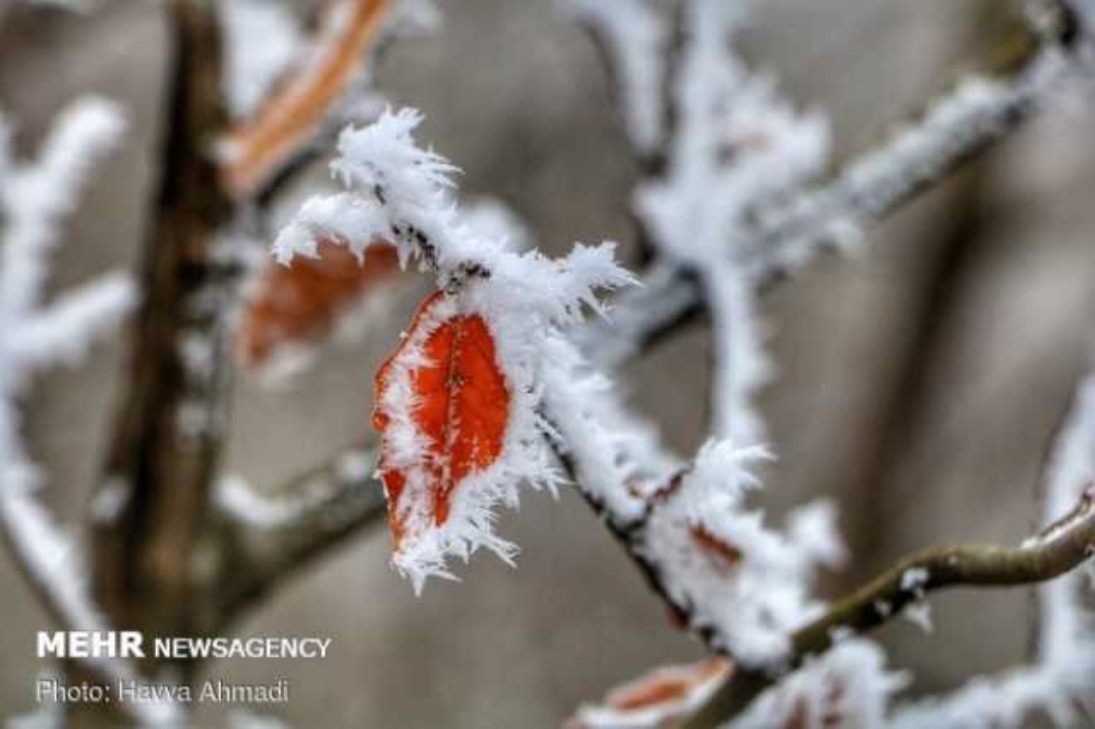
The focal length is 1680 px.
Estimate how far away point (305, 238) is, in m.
0.223
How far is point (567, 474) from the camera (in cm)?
25.5
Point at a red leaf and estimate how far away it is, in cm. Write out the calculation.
Pixel: (442, 406)
Opposite edges: (397, 546), (442, 296)
Size in the image = sqrt((442 - 397)**2 + (546 - 296)**2) = 254 px
True size ~ 3.5 cm
Distance from the camera = focal length * true size / size in the image = 1680 * 3.5 / 254 = 23.1 cm
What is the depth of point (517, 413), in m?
0.234
